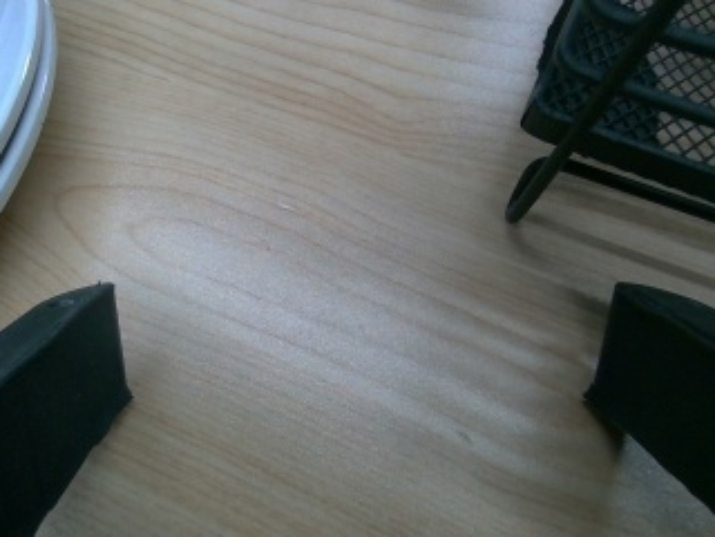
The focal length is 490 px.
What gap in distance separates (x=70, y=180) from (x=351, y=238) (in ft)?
0.233

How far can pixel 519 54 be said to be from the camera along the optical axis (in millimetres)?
142

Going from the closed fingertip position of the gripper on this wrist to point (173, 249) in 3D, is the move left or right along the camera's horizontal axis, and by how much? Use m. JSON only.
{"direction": "left", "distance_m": 0.041}

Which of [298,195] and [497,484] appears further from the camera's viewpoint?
[298,195]

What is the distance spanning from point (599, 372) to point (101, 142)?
0.408 feet

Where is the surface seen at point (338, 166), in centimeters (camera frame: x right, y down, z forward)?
(-0.5, -2.5, 12.1)

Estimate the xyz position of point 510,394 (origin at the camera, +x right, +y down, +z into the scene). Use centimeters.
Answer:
(3.0, 2.5, 9.8)

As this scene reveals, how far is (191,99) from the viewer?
0.420 feet

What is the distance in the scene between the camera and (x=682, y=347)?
2.76 inches

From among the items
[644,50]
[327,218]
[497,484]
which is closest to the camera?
[644,50]

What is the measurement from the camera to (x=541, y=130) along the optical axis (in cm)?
8.9

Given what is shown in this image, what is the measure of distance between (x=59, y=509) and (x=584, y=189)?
0.131 metres

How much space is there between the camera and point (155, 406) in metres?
0.092

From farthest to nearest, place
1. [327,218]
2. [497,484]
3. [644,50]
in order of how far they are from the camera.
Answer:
[327,218]
[497,484]
[644,50]

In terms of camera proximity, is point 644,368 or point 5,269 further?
point 5,269

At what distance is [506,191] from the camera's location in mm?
120

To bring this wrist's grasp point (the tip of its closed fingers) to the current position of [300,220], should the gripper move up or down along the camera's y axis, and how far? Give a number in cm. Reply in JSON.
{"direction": "up", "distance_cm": 1.8}

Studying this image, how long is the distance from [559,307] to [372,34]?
93mm

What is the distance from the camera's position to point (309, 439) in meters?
0.091

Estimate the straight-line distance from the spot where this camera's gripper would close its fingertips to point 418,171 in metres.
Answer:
0.035

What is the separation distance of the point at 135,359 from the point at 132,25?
104 millimetres

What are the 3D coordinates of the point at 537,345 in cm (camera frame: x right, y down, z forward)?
(3.7, 1.6, 10.3)

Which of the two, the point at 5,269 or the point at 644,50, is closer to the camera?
the point at 644,50

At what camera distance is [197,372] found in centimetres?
9.5

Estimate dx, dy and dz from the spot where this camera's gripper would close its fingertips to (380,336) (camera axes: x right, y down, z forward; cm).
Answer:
(0.5, 0.8, -1.1)

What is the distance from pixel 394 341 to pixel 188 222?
0.054 m

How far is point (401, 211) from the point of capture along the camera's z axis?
0.116 metres
